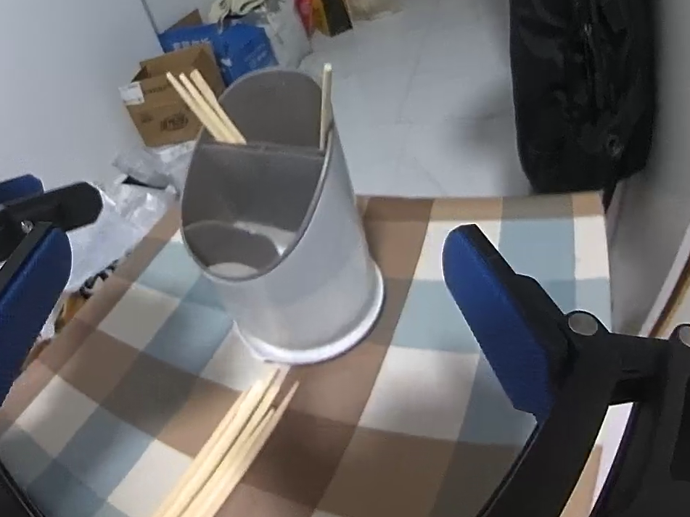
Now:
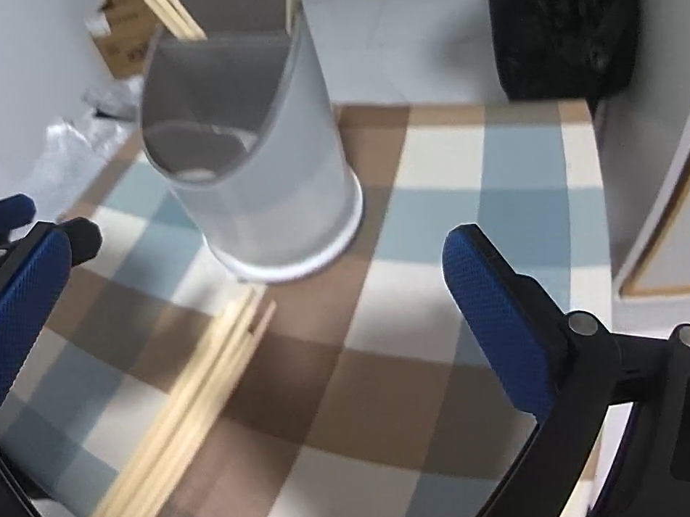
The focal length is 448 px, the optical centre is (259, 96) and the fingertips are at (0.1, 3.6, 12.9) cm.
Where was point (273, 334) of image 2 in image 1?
[294, 411]
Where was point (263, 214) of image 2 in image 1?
[291, 306]
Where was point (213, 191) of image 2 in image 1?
[247, 286]
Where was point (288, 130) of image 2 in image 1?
[317, 231]
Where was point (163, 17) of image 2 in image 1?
[204, 119]
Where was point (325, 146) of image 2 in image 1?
[351, 242]
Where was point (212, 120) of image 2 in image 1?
[249, 220]
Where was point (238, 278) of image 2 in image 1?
[265, 359]
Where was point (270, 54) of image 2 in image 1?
[304, 165]
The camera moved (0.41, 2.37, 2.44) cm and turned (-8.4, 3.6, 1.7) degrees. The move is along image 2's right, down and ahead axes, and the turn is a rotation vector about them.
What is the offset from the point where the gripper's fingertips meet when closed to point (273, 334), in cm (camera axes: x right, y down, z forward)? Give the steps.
Same point in image 1: (294, 411)
Lens distortion: too large to triangulate
Depth ≈ 24.3 cm
Right of the camera ≈ 0.8 cm
Down from the camera ≈ 14.3 cm
From the fingertips = (right, down, depth) − fingertips = (0.8, 14.3, 24.3) − (0.1, 3.6, 12.9) = (0.7, 10.7, 11.4) cm
Is that point where the fingertips would close? no
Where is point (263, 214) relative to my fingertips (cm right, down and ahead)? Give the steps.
Same point in image 1: (291, 306)
Lens distortion: too large to triangulate
Depth ≈ 23.3 cm
Right of the camera ≈ 0.2 cm
Down from the camera ≈ 6.3 cm
From the fingertips = (right, down, depth) − fingertips = (0.2, 6.3, 23.3) − (0.1, 3.6, 12.9) = (0.1, 2.7, 10.4) cm
Is that point where the fingertips would close? no
